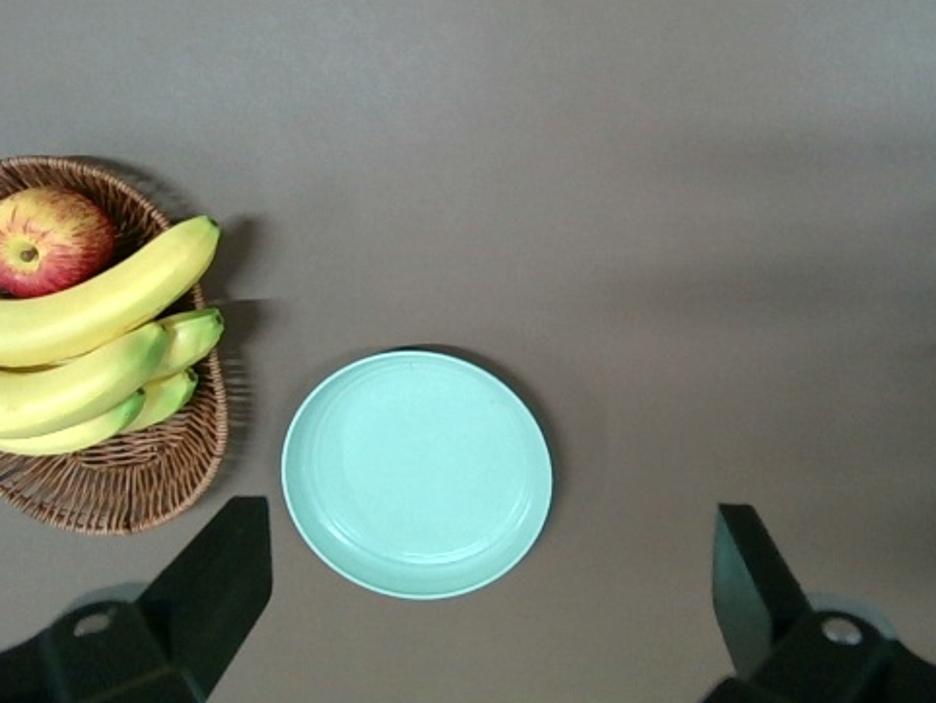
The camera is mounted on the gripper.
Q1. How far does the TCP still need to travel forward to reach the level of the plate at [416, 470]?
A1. 397 mm.

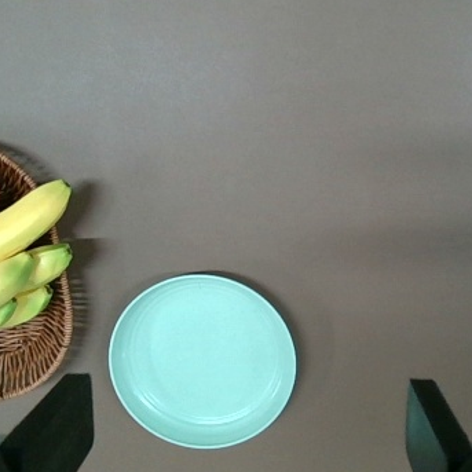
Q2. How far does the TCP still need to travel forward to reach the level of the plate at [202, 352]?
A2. 409 mm.

